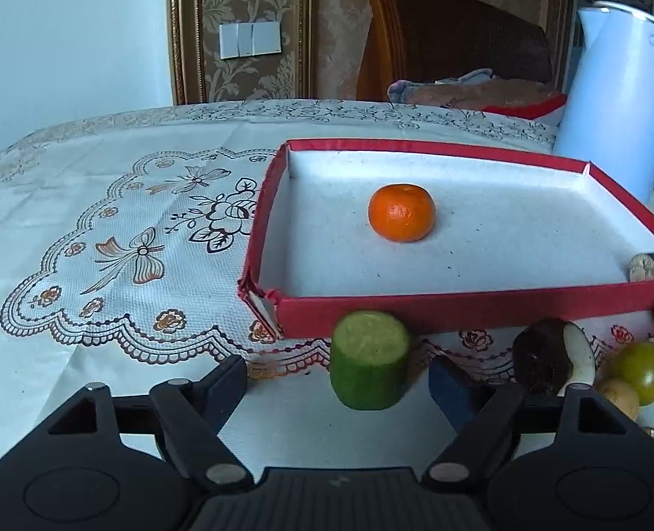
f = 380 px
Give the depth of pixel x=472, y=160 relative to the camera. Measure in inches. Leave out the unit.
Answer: 12.7
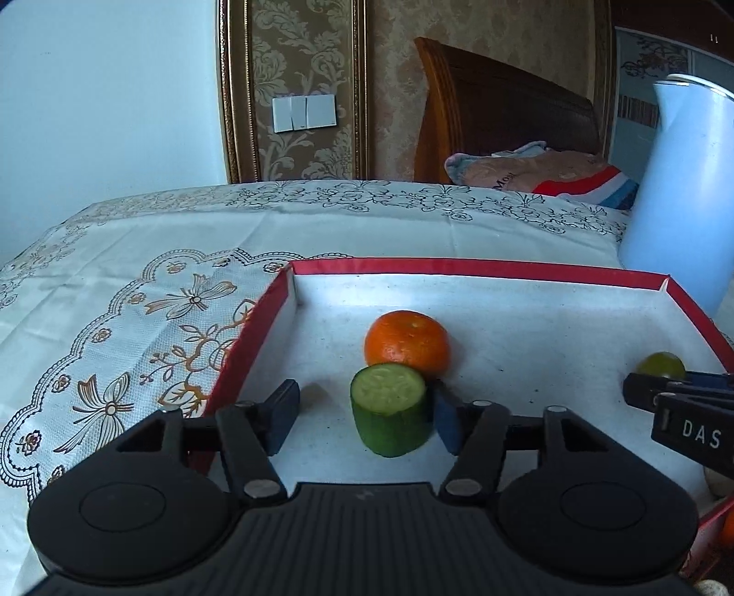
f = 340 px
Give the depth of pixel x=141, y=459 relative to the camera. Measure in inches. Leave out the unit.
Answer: 2.4
